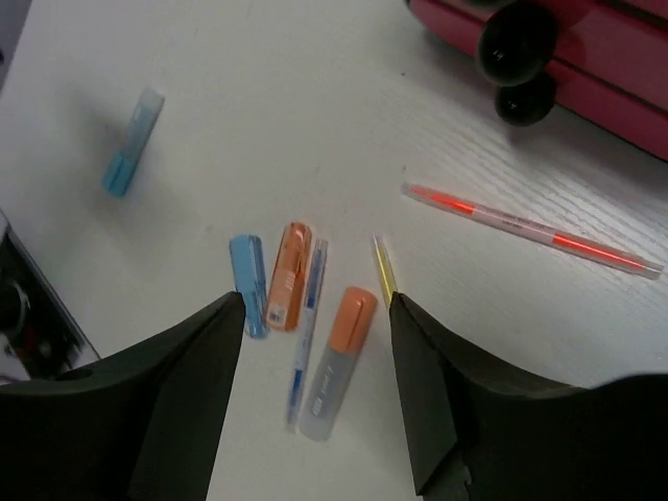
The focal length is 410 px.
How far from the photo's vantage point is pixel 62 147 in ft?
1.624

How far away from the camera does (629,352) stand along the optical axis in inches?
8.68

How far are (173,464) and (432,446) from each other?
0.057m

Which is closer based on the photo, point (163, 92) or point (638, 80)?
point (638, 80)

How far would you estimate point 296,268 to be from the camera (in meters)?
0.315

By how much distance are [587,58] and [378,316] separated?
0.190 meters

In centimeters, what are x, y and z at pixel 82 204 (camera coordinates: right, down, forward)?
(-29.2, -6.1, 47.1)

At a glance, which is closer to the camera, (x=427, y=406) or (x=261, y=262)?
(x=427, y=406)

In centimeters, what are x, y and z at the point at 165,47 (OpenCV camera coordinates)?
(-17.1, -21.1, 40.9)

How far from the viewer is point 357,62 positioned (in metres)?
0.305

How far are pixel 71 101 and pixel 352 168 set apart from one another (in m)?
0.396

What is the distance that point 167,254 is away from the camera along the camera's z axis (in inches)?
15.69

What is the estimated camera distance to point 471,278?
0.262 m

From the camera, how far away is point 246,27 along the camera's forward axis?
358 millimetres

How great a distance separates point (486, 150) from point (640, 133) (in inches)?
3.19

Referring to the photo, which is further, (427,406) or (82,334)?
(82,334)

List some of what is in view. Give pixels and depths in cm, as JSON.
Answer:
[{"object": "pens", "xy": [306, 334], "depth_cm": 31.6}, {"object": "knob", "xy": [513, 42], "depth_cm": 15.9}]

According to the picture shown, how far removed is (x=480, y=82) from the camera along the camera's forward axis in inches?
10.30
